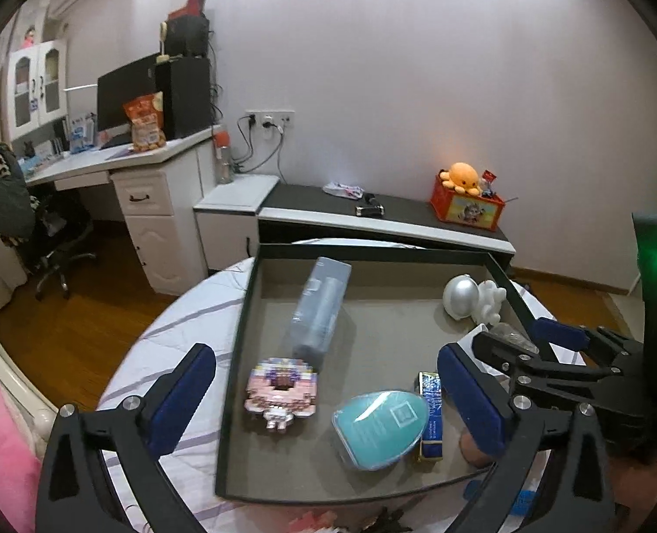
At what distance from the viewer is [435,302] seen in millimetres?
300

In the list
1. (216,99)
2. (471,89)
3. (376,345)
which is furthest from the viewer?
(216,99)

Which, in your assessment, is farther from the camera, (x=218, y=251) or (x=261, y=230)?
(x=218, y=251)

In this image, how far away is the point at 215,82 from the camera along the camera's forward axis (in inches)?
40.10

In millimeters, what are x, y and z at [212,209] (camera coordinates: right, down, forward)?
(-492, -241, 1046)

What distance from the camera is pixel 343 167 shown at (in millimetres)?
1277

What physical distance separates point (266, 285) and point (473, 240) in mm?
1048

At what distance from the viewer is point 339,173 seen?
129.8 centimetres

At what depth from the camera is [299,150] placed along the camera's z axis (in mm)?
1240

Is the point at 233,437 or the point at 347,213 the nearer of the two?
the point at 233,437

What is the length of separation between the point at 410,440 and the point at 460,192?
1.136 metres

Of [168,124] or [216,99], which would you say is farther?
[216,99]

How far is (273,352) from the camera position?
0.763ft

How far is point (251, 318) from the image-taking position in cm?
23.2

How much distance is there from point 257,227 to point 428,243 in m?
0.714

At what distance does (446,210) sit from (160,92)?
129.6cm

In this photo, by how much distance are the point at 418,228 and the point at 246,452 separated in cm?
105.8

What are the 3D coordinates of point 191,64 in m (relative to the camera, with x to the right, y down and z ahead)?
(-0.577, -0.861, 0.787)

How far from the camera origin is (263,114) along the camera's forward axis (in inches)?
44.40

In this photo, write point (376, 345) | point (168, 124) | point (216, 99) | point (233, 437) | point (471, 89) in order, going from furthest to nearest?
point (216, 99) > point (471, 89) > point (168, 124) > point (376, 345) > point (233, 437)

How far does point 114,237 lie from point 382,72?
2.052 metres

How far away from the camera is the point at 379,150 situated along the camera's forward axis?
1.208 m

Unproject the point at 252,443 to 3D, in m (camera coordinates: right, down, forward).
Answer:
(-0.057, 0.133, 0.164)
